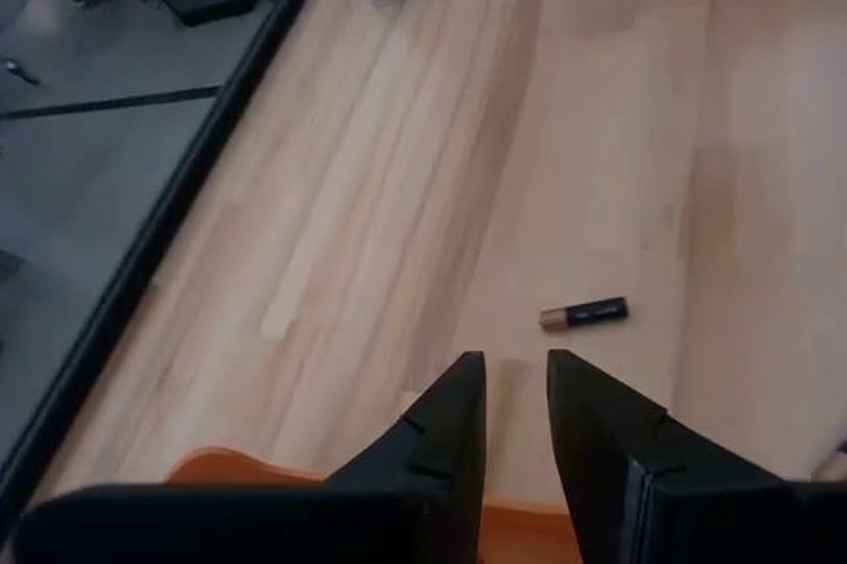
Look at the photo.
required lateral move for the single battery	right
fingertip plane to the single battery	13.5 cm
